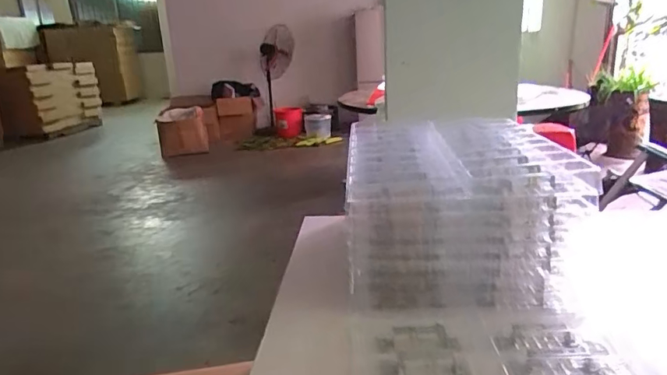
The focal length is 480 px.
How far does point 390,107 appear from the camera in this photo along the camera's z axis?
256.3 centimetres

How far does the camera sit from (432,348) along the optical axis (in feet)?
1.967

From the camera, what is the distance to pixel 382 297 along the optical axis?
713 mm

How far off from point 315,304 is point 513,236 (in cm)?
31.5

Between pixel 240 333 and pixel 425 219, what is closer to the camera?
pixel 425 219

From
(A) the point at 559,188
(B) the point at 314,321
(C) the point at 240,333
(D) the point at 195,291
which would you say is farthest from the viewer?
(D) the point at 195,291

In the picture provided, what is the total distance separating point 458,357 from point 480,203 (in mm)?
209

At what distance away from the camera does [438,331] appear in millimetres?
638

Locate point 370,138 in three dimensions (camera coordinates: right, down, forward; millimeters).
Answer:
(79, -103, 1015)

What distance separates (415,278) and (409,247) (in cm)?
5.3

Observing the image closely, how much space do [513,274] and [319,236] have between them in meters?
0.453

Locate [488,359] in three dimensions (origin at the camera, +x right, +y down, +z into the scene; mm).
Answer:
(191, 213, 591)

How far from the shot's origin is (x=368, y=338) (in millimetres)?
672

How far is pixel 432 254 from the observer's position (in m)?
0.695

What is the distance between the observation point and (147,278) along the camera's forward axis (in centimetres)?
256.9

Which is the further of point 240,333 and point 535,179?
point 240,333

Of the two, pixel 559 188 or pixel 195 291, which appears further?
pixel 195 291

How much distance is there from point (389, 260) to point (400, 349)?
0.447 ft

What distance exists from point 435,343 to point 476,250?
0.153 m

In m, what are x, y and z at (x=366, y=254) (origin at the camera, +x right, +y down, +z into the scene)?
(0.049, 0.099, 0.708)

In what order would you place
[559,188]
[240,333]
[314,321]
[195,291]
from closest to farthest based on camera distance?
[559,188] → [314,321] → [240,333] → [195,291]

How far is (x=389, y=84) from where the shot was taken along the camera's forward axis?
245.3cm

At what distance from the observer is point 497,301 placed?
0.717 m
